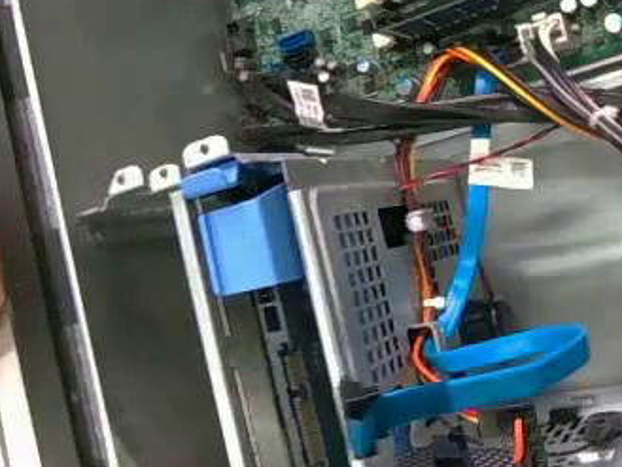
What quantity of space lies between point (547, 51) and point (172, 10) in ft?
0.601

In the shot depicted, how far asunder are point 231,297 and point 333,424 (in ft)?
0.162

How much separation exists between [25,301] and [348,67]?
17.8 centimetres

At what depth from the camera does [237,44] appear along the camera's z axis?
38.3 cm

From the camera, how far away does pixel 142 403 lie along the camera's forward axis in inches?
11.52

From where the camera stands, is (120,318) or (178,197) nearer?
(178,197)

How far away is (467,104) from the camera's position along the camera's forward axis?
27.7 cm

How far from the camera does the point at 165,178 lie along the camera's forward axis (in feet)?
0.788

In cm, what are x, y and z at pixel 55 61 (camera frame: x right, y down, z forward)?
(-9.2, -6.3, 28.1)

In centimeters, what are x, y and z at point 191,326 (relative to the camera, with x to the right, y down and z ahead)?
(-5.0, 3.9, 33.1)

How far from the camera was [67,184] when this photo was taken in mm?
273

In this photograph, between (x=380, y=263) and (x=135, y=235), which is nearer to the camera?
(x=380, y=263)

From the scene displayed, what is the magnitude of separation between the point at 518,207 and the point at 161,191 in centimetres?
16.9

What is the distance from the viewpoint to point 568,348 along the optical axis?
0.210 metres

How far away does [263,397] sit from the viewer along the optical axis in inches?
9.26

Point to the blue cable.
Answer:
(503, 365)

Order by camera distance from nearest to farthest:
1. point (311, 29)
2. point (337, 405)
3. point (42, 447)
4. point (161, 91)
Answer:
point (337, 405) < point (42, 447) < point (161, 91) < point (311, 29)

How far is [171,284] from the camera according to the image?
0.325 m
